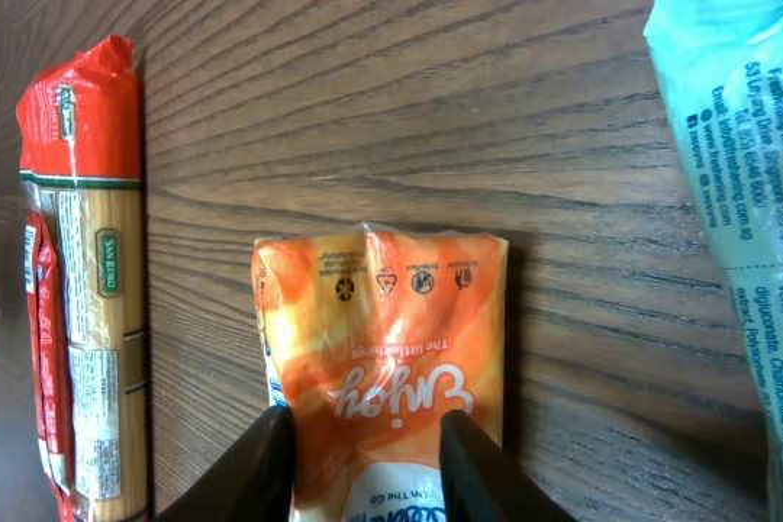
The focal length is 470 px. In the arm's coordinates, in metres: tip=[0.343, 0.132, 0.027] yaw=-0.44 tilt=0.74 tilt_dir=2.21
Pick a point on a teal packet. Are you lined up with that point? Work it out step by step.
Teal packet: at (744, 51)
Where the gripper would land if it went straight down: (370, 431)
Offset right in the image ≈ 0.055 m
Offset up in the image ≈ 0.067 m
Image right, in the arm's axes = (cos(yaw), sin(yaw)) = (cos(-0.44), sin(-0.44)) = (0.905, -0.426)
Image up, in the arm's axes = (-sin(yaw), cos(yaw)) = (0.426, 0.905)
Move = offset right × image right + offset up × image up = 0.055 × (0.905, -0.426) + 0.067 × (0.426, 0.905) = (0.078, 0.037) m
Goal = tip + move = (0.343, 0.132) + (0.078, 0.037) = (0.421, 0.169) m
Distance to move = √(0.078² + 0.037²) = 0.086 m
Lined up (within 0.02 m)? 0.086 ≥ 0.02, so no
